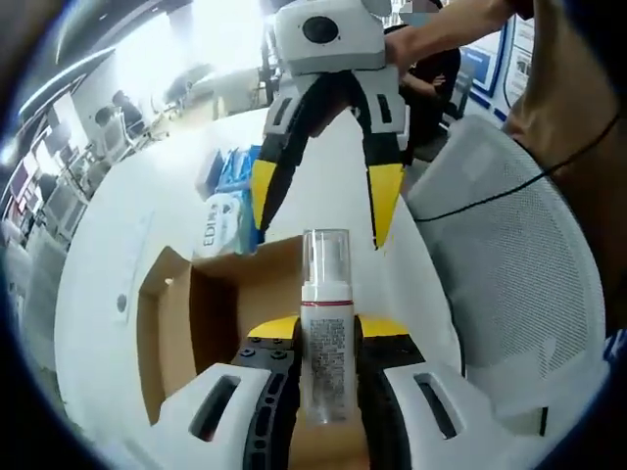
How long would a straight line from the surface at (374, 195) to the box located at (191, 313) be? Round it. Tell me briefly.
They're about 0.21 m apart.

Of the box located at (191, 313) and the surface at (374, 195), which has the smaller depth? Tell me briefly.
The surface at (374, 195) is closest.

Say which is nearer to the lens: the surface at (330, 93) or the surface at (191, 307). Tell me briefly.
The nearer one is the surface at (330, 93).

Camera distance of the surface at (250, 224)? Round it. Tell me briefly.
It's 0.30 m away.

Is the surface at (260, 251) at less than 0.5 m from the camera?
Yes.

